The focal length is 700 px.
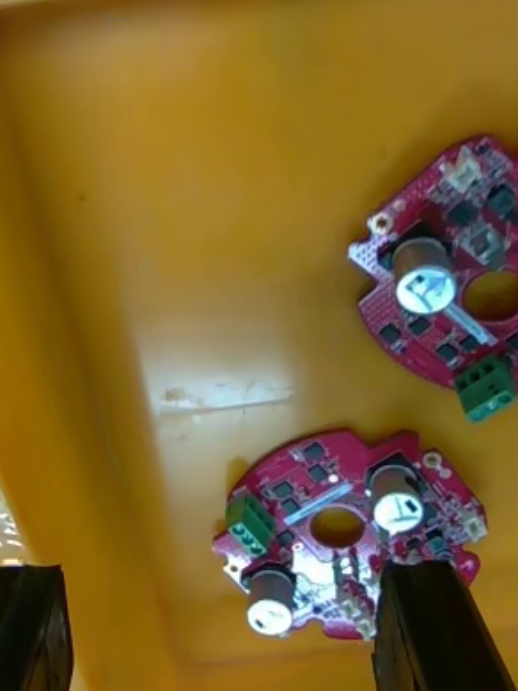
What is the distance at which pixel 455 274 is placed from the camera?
201 mm

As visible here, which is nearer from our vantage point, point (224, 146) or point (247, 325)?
point (224, 146)

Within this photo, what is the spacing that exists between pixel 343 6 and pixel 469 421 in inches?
5.60

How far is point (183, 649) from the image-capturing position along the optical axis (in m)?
0.304

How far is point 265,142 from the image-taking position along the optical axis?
183 mm

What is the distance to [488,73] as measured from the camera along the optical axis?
175mm

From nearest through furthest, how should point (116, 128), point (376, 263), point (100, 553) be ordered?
point (116, 128)
point (376, 263)
point (100, 553)

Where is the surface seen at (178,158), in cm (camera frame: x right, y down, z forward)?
(-2.2, -5.1, 18.5)

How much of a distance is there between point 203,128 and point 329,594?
18.0 cm

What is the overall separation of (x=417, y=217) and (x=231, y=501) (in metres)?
0.122

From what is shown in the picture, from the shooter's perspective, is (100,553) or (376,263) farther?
(100,553)

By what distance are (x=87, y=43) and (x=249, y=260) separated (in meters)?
0.075

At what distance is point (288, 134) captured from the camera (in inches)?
7.18

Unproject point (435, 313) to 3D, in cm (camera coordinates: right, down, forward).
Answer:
(5.3, -1.0, 21.1)

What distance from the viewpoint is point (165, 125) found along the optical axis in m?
0.180

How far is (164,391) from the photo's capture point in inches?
9.08

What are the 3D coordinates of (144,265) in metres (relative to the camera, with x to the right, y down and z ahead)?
(-0.034, -0.024, 0.204)

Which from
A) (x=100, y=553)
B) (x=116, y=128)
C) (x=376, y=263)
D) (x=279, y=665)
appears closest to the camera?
(x=116, y=128)

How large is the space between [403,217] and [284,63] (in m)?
0.053

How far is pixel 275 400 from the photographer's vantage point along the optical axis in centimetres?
23.4

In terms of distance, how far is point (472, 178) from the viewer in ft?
0.578

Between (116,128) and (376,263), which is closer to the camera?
(116,128)

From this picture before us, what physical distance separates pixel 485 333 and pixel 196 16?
12.5 centimetres
